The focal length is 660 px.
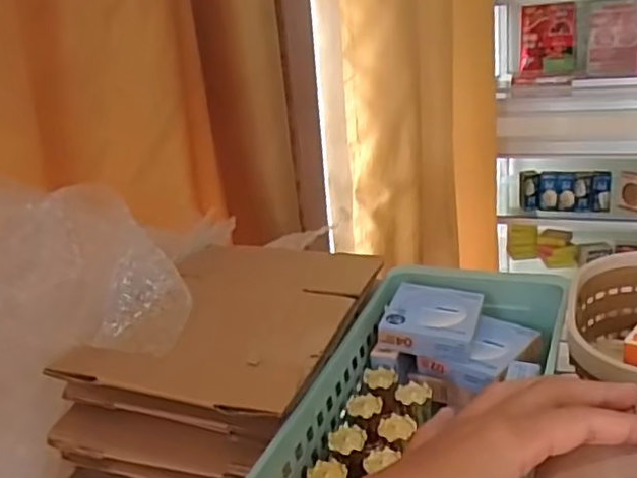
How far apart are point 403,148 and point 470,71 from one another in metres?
0.423

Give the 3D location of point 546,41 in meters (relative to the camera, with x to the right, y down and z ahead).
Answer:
(0.643, -0.558, 1.866)

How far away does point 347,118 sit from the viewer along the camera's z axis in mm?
1036

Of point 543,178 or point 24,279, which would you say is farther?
point 543,178

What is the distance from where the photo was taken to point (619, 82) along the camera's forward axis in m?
1.669

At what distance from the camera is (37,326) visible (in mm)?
474

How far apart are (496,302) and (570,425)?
24.5 cm

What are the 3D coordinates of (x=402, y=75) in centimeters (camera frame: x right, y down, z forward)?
(13.1, -25.3, 102.7)

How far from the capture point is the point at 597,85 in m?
1.690

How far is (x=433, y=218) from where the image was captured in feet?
3.767

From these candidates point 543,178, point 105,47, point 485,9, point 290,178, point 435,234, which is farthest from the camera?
point 543,178

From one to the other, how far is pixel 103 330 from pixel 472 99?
3.686ft

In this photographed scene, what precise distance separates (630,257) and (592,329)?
58 mm

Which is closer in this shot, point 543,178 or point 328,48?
point 328,48

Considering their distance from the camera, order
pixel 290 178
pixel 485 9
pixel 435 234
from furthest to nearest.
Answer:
pixel 485 9 > pixel 435 234 > pixel 290 178

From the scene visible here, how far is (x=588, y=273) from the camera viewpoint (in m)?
0.448

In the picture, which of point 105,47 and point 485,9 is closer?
point 105,47

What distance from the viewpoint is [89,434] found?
409mm

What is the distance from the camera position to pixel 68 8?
576 millimetres

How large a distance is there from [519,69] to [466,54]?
632 millimetres

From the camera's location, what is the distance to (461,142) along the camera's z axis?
4.536 ft

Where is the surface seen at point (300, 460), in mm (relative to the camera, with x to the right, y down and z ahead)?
(-10, 124, 373)

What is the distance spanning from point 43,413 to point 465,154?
1120 mm
